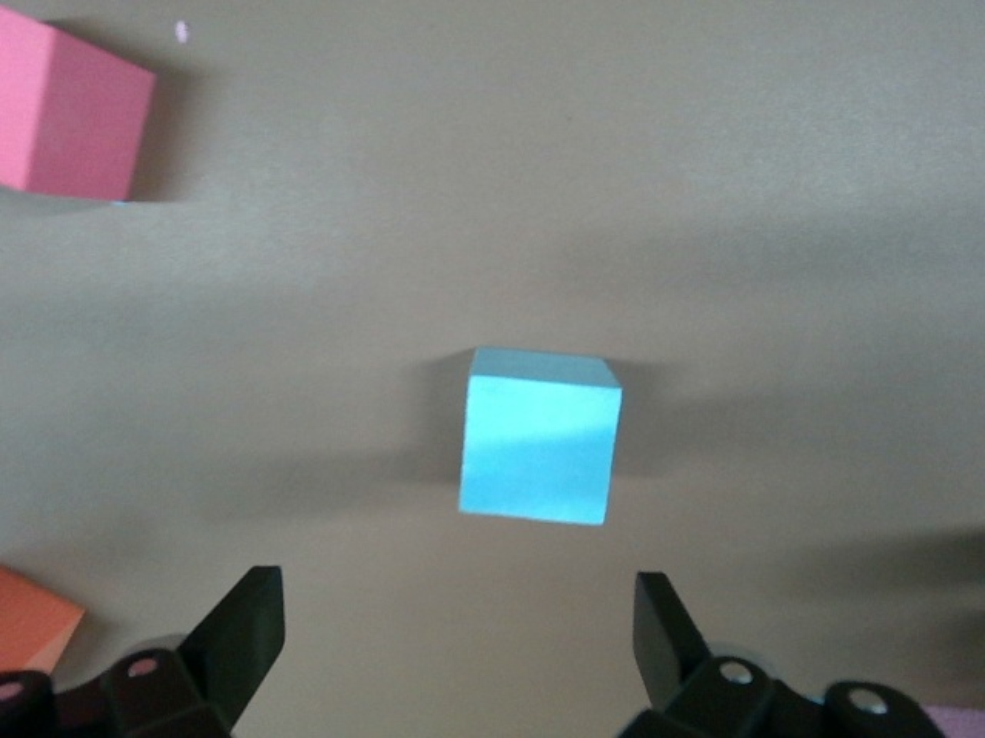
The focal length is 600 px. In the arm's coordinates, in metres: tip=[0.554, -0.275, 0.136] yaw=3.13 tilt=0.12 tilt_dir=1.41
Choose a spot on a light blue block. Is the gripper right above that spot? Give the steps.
Light blue block: at (542, 411)
Spot straight below the gripper: (475, 485)
Offset right in the picture ~ 0.028 m
Offset up in the picture ~ 0.030 m
Picture right, in the arm's axes = (cos(yaw), sin(yaw)) = (cos(3.13), sin(3.13)) = (-1.000, 0.012)
Picture up, in the arm's axes = (-sin(yaw), cos(yaw)) = (-0.012, -1.000)
Move = offset right * picture right + offset up * picture up = 0.028 * (-1.000, 0.012) + 0.030 * (-0.012, -1.000) = (-0.028, -0.030) m
Goal = tip + move = (0.554, -0.275) + (-0.028, -0.030) = (0.526, -0.305) m
Distance to move = sqrt((-0.028)**2 + (-0.030)**2) = 0.041 m
Lined up (within 0.02 m)? 0.041 >= 0.02, so no
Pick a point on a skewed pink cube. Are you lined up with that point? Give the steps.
Skewed pink cube: at (73, 100)
Spot straight below the gripper: (475, 485)
Offset right in the picture ~ -0.150 m
Offset up in the picture ~ 0.153 m
Picture right, in the arm's axes = (cos(yaw), sin(yaw)) = (cos(3.13), sin(3.13)) = (-1.000, 0.012)
Picture up, in the arm's axes = (-sin(yaw), cos(yaw)) = (-0.012, -1.000)
Move = offset right * picture right + offset up * picture up = -0.150 * (-1.000, 0.012) + 0.153 * (-0.012, -1.000) = (0.148, -0.155) m
Goal = tip + move = (0.554, -0.275) + (0.148, -0.155) = (0.702, -0.430) m
Distance to move = sqrt(0.148**2 + (-0.155)**2) = 0.214 m
Lined up (within 0.02 m)? 0.214 >= 0.02, so no
